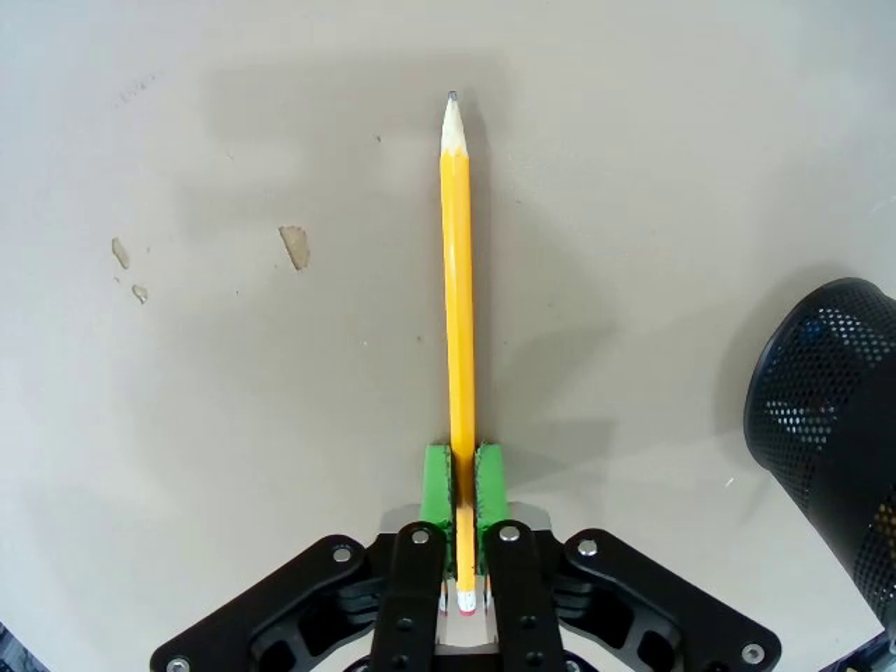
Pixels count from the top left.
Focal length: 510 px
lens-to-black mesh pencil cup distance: 11.6 cm.
